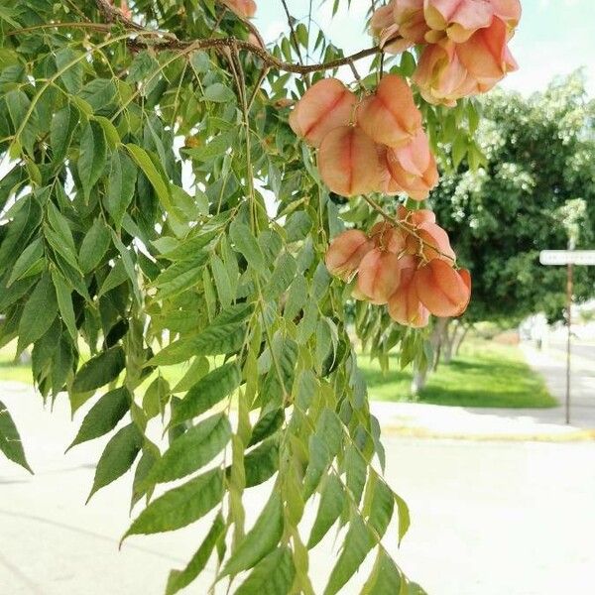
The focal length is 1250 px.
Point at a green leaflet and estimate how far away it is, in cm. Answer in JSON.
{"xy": [179, 505], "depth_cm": 70.4}
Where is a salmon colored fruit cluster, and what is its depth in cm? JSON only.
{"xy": [367, 138], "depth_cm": 90.0}
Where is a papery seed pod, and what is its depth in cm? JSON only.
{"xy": [390, 113], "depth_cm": 86.9}
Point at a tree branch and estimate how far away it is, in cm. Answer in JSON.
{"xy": [211, 45], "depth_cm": 98.7}
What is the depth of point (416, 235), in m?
1.02
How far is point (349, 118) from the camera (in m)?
0.92
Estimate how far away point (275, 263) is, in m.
0.91
